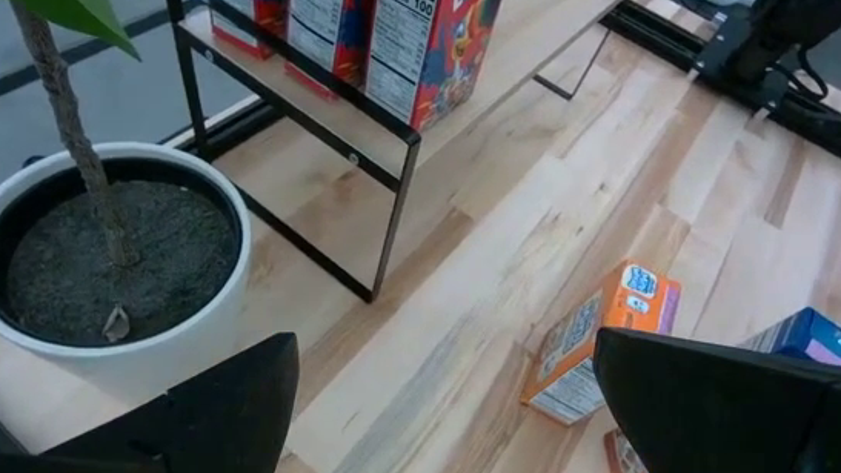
1. To point the jaws dead-on at the plant pot at pixel column 45, row 185, how much should they move horizontally and vertically in the tool frame?
For a straight-on approach to the plant pot at pixel column 45, row 185, shift the end effector 20.3 centimeters left and 0.6 centimeters up.
2. Does the extended centerline of the gripper come within 5 centimeters of the red box at pixel column 434, row 19? Reply YES or NO.
NO.
3. how far sideways is the white pot at pixel column 205, row 332 from the tool tip
To be in line with the white pot at pixel column 205, row 332, the fingertips should slide 10.9 centimeters left.
